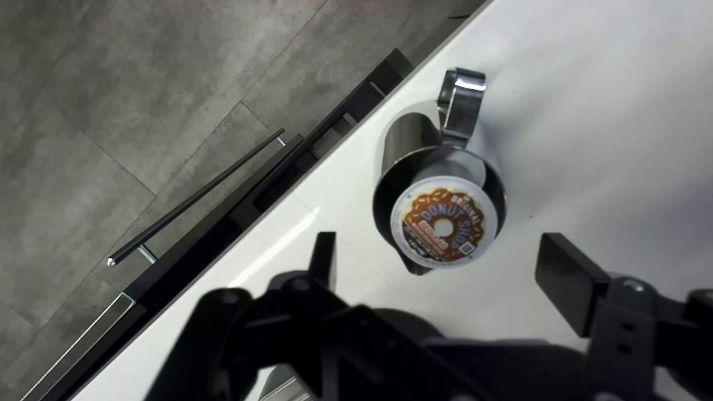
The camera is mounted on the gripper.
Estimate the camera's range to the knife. I can't spot any knife.
